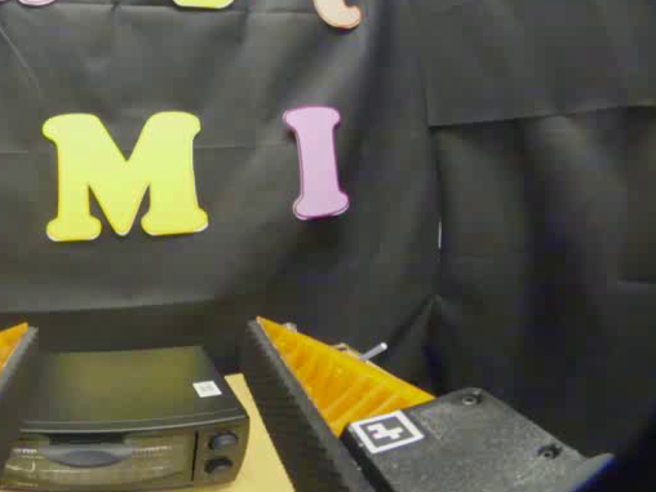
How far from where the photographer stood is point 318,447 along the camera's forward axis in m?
0.091

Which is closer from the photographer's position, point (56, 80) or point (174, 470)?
point (174, 470)

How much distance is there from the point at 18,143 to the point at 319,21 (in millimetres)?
859

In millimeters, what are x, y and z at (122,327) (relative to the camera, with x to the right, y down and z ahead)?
(-403, 205, 785)

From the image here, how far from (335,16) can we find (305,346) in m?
1.168

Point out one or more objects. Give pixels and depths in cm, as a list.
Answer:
- toaster oven (118,425): 40.8 cm

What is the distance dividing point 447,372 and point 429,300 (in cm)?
27.1

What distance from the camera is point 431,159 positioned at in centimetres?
121.4

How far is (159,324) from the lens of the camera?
2.723 ft

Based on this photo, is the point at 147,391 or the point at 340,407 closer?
the point at 340,407

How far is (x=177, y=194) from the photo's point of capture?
83.6cm

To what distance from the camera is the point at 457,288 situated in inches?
47.99

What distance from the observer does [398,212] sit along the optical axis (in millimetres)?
1167

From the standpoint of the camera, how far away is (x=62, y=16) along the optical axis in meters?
0.648

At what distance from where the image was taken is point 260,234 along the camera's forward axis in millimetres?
935

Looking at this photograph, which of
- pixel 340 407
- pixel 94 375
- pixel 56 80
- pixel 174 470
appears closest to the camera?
pixel 340 407

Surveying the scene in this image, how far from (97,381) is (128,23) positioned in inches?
33.25

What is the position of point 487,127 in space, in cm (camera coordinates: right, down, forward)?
(47.2, -33.0, 108.2)
